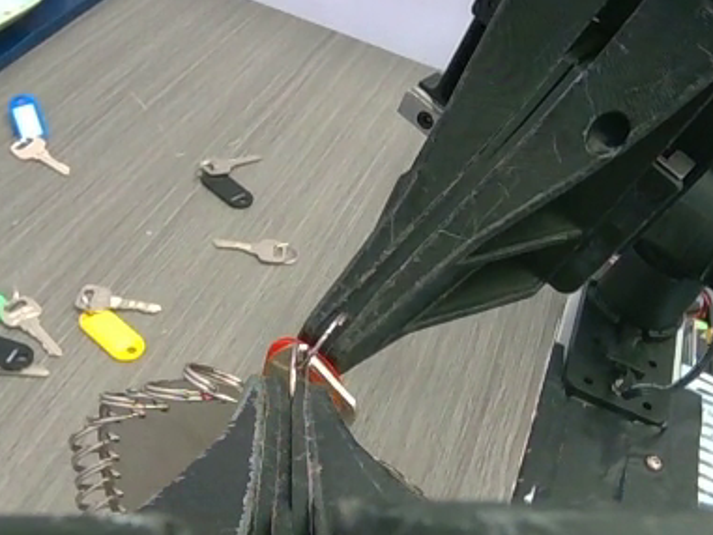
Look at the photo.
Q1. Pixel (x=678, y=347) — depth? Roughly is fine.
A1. From the lens, pixel (x=678, y=347) is about 54 cm away.

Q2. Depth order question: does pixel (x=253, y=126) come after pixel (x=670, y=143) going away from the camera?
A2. yep

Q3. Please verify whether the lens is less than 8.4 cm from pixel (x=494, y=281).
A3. nope

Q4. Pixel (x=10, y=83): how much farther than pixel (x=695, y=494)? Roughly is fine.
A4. From the viewpoint, pixel (x=10, y=83) is farther than pixel (x=695, y=494) by approximately 15 cm.

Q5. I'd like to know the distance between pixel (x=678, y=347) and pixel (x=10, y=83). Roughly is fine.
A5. Taking depth into account, pixel (x=678, y=347) and pixel (x=10, y=83) are 56 cm apart.

